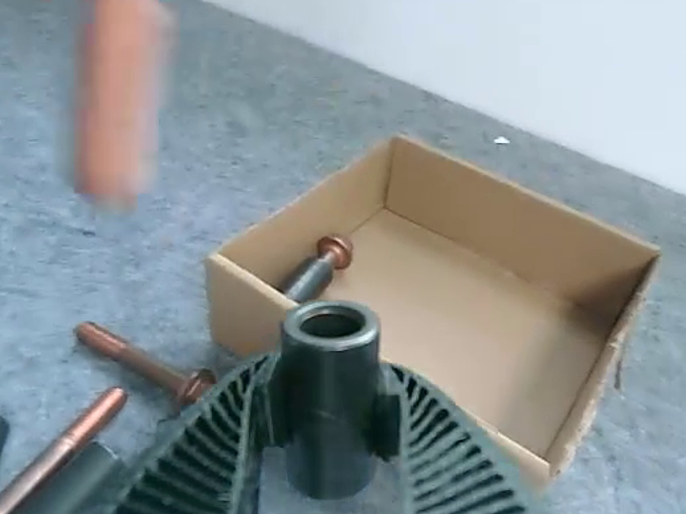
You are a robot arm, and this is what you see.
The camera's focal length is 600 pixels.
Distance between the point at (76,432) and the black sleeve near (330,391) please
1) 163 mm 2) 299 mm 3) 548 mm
1) 163 mm
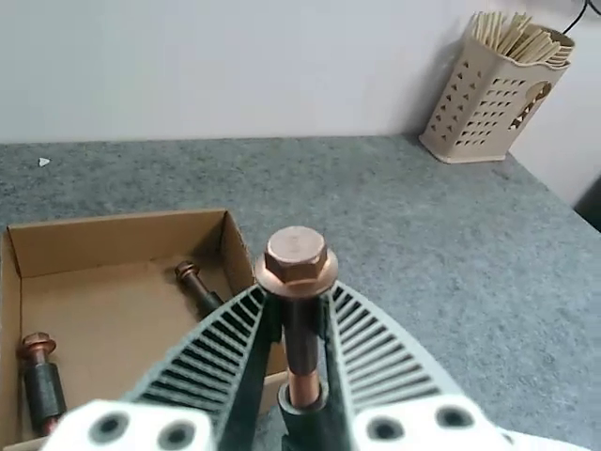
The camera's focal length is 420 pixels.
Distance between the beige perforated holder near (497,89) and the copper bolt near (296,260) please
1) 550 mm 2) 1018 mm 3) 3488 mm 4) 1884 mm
1) 550 mm
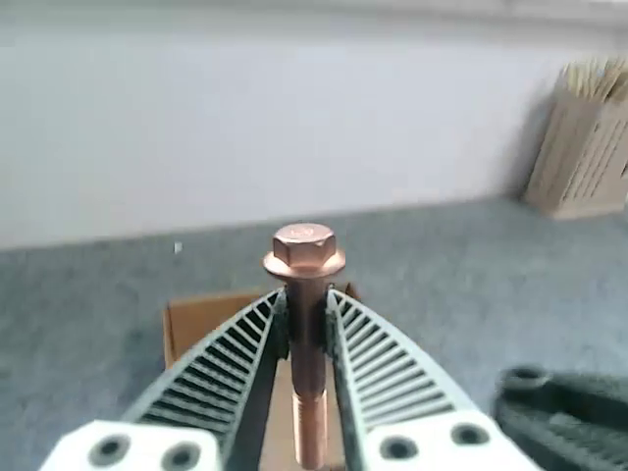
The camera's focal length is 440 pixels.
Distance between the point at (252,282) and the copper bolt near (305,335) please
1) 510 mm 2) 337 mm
2) 337 mm
